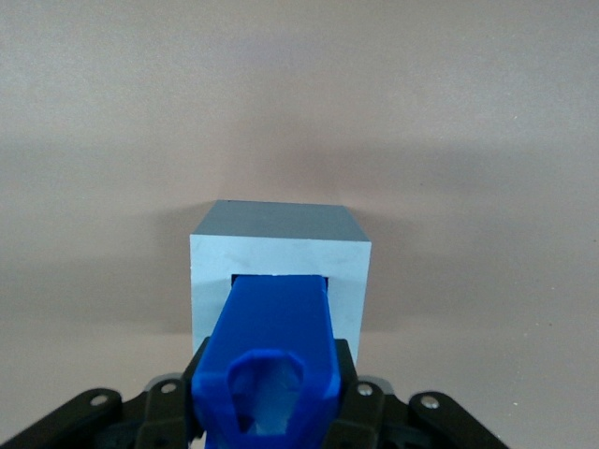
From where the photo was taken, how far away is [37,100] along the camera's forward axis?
22.5cm

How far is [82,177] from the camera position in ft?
0.787

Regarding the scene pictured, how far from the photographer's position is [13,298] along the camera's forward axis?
26.0 cm

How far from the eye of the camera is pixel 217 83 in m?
0.230

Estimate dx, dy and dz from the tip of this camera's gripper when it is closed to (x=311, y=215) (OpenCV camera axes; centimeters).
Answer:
(1.4, -5.9, 7.1)

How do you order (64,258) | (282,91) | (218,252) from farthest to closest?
(64,258) > (282,91) > (218,252)

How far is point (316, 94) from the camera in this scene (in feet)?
0.775

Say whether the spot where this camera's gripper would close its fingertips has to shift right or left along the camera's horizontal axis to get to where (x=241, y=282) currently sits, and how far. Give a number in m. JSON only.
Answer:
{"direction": "left", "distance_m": 0.020}

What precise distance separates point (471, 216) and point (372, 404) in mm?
208

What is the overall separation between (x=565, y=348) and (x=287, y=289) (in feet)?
0.933

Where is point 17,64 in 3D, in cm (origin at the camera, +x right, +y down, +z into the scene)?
(-17.5, -9.9, 21.9)

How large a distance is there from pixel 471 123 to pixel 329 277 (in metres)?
0.155

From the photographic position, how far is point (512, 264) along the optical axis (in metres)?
0.282

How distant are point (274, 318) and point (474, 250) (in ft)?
0.651

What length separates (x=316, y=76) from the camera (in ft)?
0.765

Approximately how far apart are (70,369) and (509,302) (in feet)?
1.161

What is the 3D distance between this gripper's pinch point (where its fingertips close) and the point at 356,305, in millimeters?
54

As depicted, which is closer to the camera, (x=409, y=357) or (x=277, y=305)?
(x=277, y=305)

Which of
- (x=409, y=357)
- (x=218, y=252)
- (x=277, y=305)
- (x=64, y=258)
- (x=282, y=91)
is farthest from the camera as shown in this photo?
(x=409, y=357)

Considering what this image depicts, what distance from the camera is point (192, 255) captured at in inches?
7.00

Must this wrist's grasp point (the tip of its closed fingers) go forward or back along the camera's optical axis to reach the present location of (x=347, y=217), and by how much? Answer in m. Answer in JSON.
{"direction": "forward", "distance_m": 0.075}

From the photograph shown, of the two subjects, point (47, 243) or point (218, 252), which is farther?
point (47, 243)

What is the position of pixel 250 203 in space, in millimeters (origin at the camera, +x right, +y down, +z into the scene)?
(-36, -15, 246)

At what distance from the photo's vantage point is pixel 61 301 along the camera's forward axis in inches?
10.37

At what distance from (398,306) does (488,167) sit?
4.86 inches

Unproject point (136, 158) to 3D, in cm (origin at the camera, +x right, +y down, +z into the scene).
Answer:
(-11.2, -4.4, 23.9)

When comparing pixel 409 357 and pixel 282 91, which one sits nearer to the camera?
pixel 282 91
